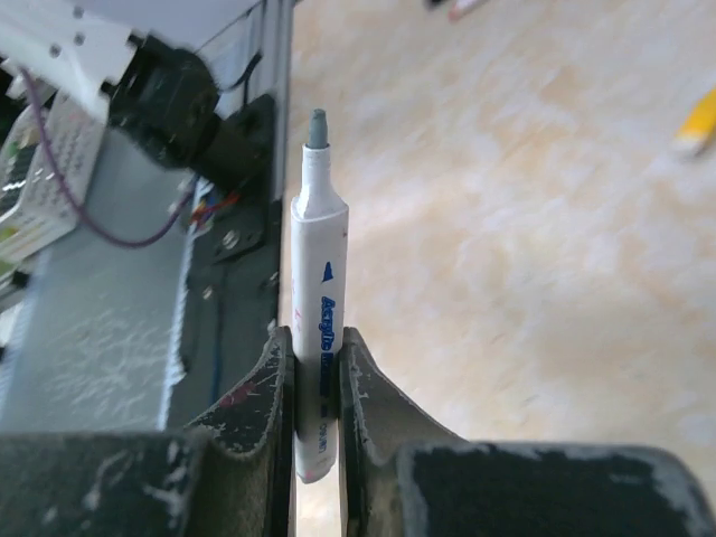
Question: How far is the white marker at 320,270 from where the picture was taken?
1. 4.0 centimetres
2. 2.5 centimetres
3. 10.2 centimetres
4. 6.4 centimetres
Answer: 3

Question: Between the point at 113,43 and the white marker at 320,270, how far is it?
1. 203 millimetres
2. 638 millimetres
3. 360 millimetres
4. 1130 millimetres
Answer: 3

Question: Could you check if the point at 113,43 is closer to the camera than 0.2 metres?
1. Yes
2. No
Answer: 2

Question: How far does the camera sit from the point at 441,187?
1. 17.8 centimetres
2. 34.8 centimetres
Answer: 2

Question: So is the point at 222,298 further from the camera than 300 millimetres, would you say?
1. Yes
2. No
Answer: 1

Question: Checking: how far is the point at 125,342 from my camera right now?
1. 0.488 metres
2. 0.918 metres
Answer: 1

